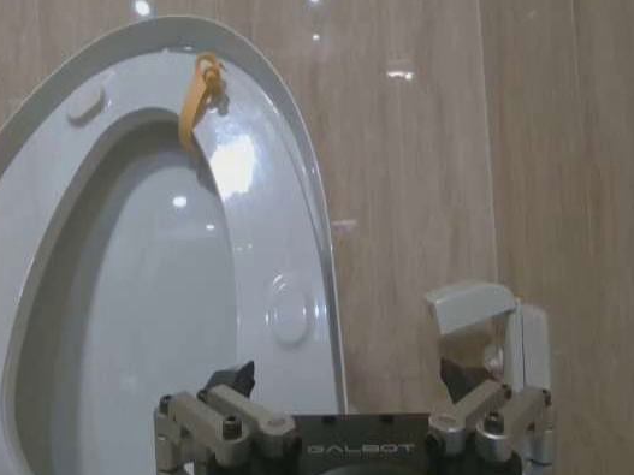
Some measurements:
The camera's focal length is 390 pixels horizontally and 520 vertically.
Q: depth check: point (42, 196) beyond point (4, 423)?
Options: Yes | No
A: Yes
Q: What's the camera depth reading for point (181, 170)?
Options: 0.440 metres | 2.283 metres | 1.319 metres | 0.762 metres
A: 0.440 metres
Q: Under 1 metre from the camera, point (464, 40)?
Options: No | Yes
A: Yes
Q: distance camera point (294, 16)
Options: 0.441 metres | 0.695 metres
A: 0.695 metres
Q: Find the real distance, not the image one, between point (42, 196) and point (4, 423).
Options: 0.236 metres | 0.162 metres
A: 0.162 metres
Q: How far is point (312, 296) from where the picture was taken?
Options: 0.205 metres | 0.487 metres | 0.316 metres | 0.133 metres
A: 0.316 metres
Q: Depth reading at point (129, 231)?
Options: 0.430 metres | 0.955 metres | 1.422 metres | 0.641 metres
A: 0.430 metres
